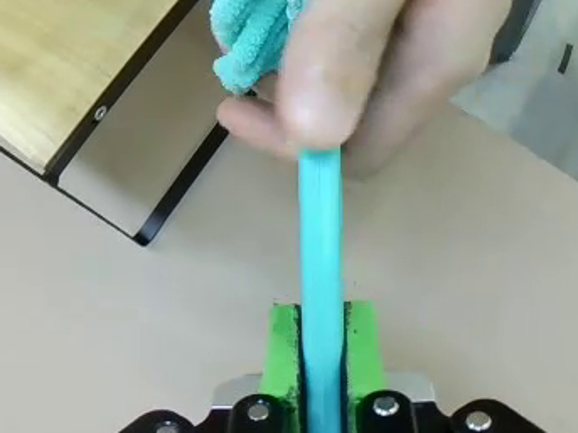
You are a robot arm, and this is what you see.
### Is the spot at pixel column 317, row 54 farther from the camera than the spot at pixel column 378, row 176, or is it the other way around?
the spot at pixel column 378, row 176

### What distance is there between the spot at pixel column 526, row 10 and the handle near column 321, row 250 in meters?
approximately 1.223 m

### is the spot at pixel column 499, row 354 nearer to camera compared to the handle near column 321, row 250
no

